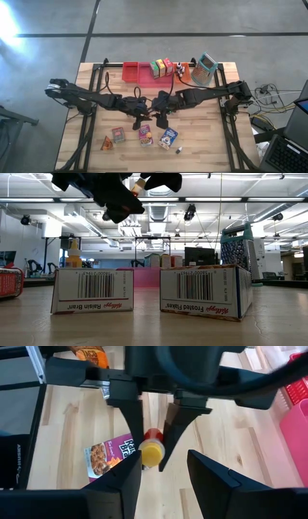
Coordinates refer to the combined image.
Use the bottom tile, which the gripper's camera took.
What's the z-distance of the purple box at column 108, row 456 from the camera (cm)? Answer in JSON.
Answer: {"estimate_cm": 29.6}
How much left-right adjustment before the fingers are lined up with the purple box at column 108, row 456 (cm)? Answer in JSON. Positive means right.
Answer: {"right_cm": -9.6}
